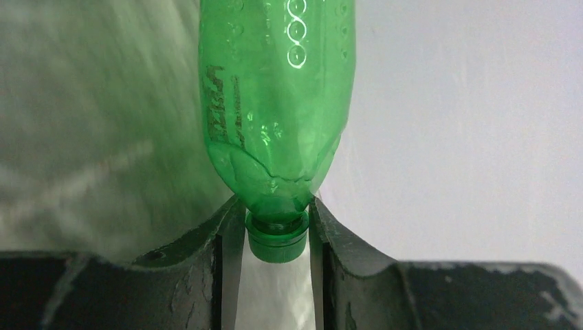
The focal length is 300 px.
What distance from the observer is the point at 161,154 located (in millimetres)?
124

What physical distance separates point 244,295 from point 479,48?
0.19 metres

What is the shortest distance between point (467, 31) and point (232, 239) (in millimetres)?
165

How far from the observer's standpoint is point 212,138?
0.343ft

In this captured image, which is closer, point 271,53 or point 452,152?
point 271,53

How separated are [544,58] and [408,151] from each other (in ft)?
0.28

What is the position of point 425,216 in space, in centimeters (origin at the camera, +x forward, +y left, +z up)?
(22.4, -10.2, -3.7)

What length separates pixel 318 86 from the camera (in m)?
0.10

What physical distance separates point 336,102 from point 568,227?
0.19 meters

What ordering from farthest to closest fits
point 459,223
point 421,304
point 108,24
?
point 459,223
point 108,24
point 421,304

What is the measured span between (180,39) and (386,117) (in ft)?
0.45

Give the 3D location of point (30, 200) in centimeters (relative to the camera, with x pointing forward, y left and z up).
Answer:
(8.7, 7.7, -1.0)

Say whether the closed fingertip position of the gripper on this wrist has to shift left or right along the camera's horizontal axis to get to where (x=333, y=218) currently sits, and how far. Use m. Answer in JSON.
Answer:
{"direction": "right", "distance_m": 0.022}

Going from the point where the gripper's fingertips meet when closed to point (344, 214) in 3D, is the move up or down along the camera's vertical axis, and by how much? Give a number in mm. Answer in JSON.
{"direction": "down", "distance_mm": 23}

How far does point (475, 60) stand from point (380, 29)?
0.06m

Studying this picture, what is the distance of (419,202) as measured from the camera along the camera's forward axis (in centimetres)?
22.1

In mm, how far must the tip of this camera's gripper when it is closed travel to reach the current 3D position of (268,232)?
29

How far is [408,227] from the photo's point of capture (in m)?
0.23

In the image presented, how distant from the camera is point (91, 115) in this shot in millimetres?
102

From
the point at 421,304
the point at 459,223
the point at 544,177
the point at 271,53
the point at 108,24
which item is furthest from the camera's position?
the point at 459,223

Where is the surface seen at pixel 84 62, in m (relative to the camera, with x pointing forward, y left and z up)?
(0.101, 0.071, 0.036)

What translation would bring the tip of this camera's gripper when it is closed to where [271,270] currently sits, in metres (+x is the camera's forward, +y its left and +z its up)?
(0.037, 0.006, -0.048)

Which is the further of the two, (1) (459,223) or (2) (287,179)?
(1) (459,223)

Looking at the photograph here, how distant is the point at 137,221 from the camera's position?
11.5 cm

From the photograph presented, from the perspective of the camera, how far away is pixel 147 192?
0.12 m

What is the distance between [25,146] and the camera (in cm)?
8.7

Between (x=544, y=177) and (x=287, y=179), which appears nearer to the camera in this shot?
(x=287, y=179)
